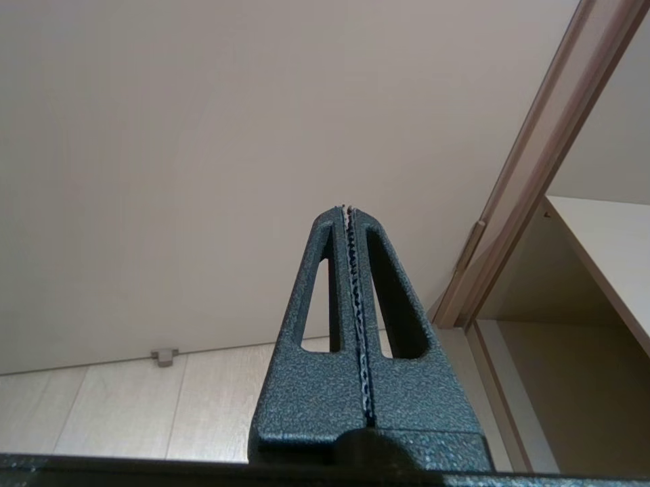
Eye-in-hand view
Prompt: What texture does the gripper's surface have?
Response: The gripper's surface looks grainy and speckled.

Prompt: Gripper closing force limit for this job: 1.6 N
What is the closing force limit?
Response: The gripper's closing force limit is 1.6 N.

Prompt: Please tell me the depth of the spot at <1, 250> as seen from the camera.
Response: From the viewpoint of this photo, the spot at <1, 250> is 0.596 m away.

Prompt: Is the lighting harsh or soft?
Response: The lighting is fairly soft and dim.

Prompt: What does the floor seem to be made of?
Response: Light wood or wood-look planks

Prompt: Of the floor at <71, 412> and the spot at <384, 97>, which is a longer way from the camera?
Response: Comparing how far the floor at <71, 412> and the spot at <384, 97> are from the camera, the farther is the floor at <71, 412>.

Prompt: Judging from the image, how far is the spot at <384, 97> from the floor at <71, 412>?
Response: The estimated distance from the floor at <71, 412> to the spot at <384, 97> is 0.749 m.

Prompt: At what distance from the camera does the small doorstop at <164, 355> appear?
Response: Looking through the camera, the small doorstop at <164, 355> is about 0.822 m away.

